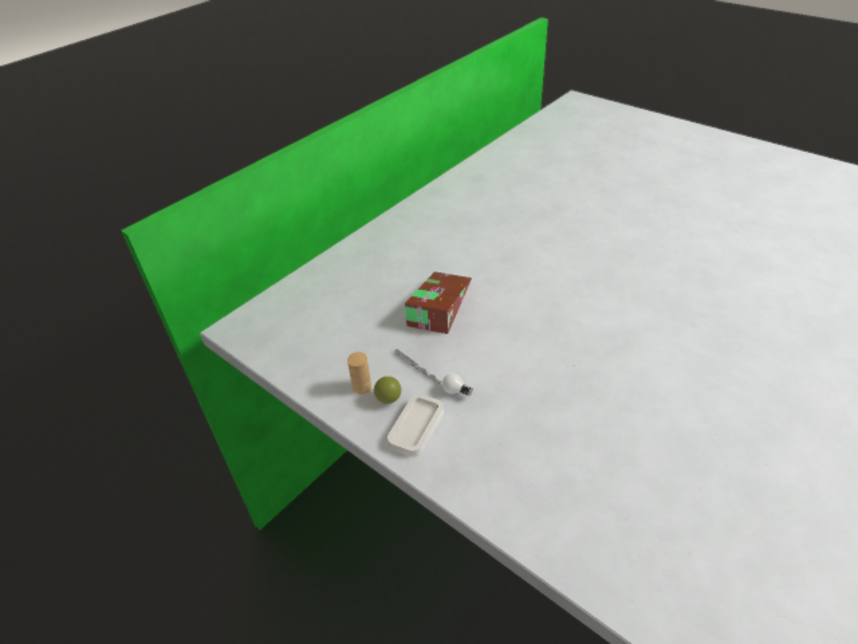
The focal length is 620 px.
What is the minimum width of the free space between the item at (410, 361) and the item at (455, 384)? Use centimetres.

0.9 cm

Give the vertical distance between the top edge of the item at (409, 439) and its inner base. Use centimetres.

0.8 cm

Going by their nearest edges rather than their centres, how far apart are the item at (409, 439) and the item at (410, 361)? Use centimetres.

3.6 cm

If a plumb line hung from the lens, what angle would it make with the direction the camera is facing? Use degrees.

47 deg

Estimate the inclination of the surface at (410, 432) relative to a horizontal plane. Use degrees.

0 deg

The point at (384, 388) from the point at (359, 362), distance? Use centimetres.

5.0 cm

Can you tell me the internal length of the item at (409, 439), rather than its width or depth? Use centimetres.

8.0 cm

